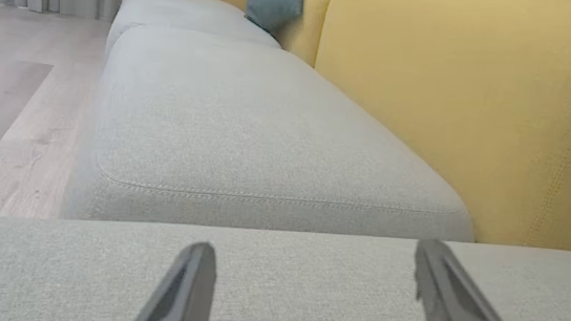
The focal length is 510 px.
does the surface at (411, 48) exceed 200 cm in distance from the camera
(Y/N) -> N.
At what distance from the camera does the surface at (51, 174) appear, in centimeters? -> 130.3 cm.
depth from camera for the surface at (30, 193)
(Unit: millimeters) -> 1192 mm.
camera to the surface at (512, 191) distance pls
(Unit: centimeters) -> 73.9 cm.
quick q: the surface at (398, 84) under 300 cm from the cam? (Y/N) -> Y.
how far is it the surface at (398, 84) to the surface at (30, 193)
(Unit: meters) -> 0.861 m.
